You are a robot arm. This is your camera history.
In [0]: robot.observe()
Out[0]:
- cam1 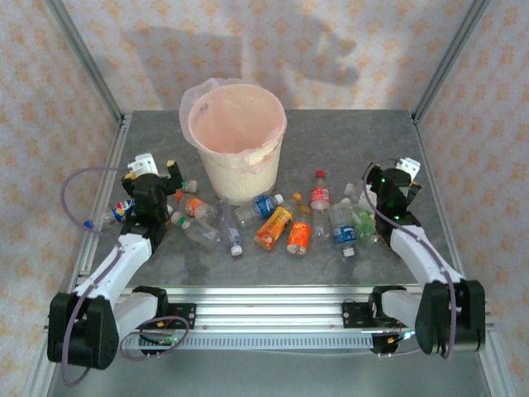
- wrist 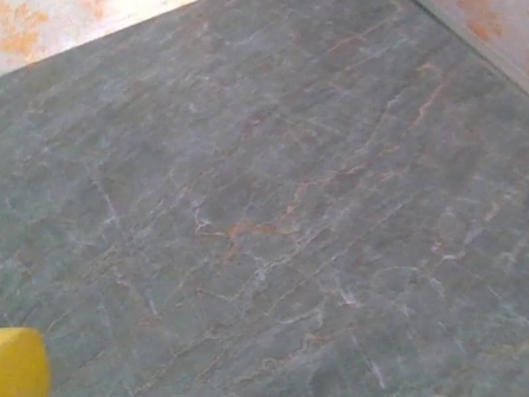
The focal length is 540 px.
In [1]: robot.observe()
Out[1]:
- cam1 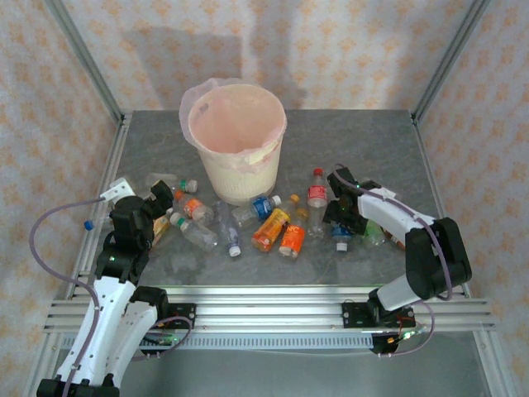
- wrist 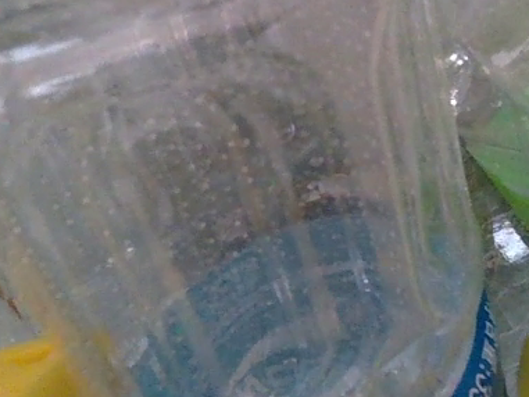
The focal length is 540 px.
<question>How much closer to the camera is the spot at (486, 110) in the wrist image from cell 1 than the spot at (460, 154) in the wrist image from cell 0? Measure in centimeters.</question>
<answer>21</answer>
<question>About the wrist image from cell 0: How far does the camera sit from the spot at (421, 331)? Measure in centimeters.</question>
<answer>26</answer>
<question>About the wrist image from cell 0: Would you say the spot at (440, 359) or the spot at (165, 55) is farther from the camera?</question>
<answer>spot at (165, 55)</answer>
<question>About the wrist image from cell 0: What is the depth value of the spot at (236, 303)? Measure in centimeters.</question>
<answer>30</answer>
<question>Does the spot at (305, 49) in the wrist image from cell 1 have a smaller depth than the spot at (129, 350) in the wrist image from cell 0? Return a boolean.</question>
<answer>True</answer>
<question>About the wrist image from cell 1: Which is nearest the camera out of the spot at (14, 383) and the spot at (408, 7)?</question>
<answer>spot at (14, 383)</answer>
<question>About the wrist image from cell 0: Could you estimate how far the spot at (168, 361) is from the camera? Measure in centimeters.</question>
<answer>29</answer>
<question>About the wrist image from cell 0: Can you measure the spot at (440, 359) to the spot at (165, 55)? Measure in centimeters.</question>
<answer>32</answer>
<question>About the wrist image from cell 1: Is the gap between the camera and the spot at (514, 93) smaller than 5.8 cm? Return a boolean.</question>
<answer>False</answer>
